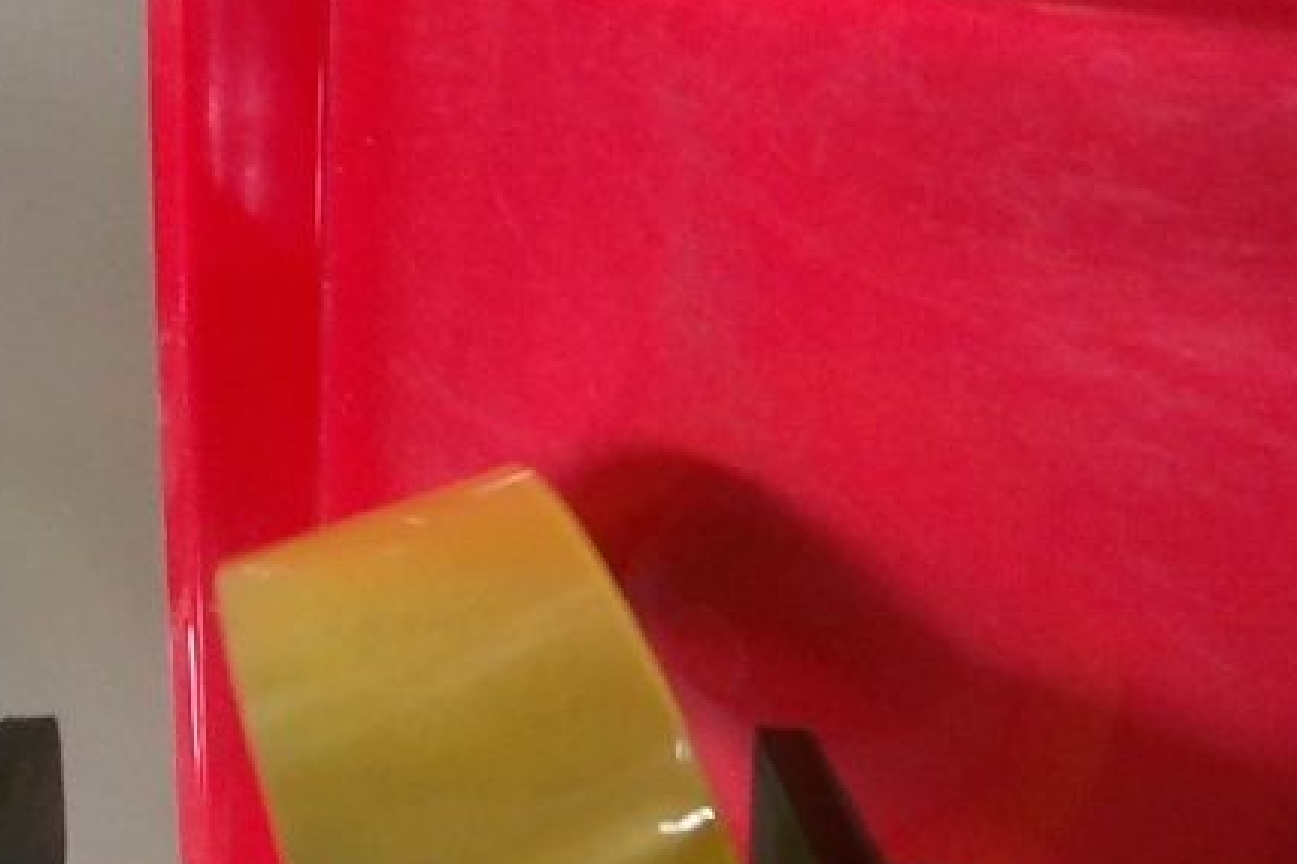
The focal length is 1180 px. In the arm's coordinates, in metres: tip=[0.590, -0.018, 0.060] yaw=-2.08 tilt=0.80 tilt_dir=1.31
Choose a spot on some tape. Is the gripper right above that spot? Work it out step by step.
Tape: pixel (504, 844)
Going straight down, the gripper lands at: (673, 594)
Error right in the picture: about 0.026 m, ignoring height (the point only appears left of the landing spot because of the viewpoint)
Error up in the picture: about 0.005 m, ignoring height (the point only appears below the landing spot because of the viewpoint)
Picture right, in the arm's axes = (cos(yaw), sin(yaw)) = (cos(-2.08), sin(-2.08)) = (-0.487, -0.873)
Picture up, in the arm's axes = (-sin(yaw), cos(yaw)) = (0.873, -0.487)
Move = error right * picture right + error up * picture up = 0.026 * (-0.487, -0.873) + 0.005 * (0.873, -0.487) = (-0.008, -0.025) m
Goal = tip + move = (0.590, -0.018) + (-0.008, -0.025) = (0.582, -0.043) m
Distance to move = sqrt((-0.008)^2 + (-0.025)^2) = 0.026 m
Lined up (within 0.02 m)? 0.026 >= 0.02, so no
